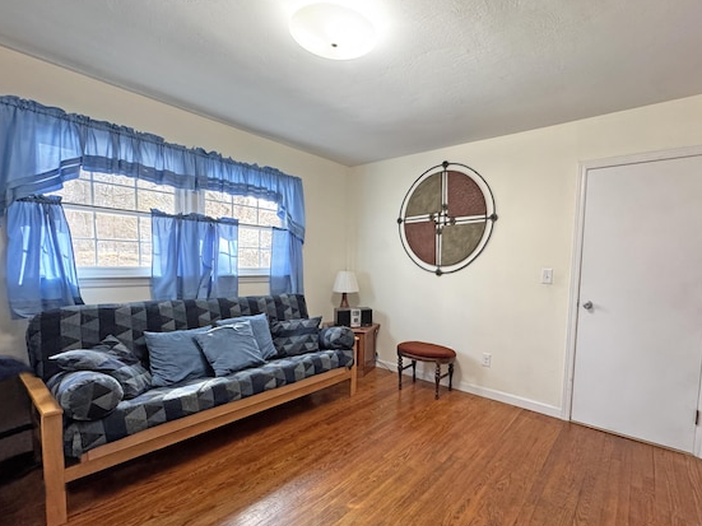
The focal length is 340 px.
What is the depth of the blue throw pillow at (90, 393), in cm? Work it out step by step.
Edges: (51, 393), (123, 393)
Real size ≈ 34.5 cm
Size in the image = 123 − 51 = 72 px
Depth = focal length × real size ÷ size in the image = 340 × 34.5 ÷ 72 = 162.9 cm
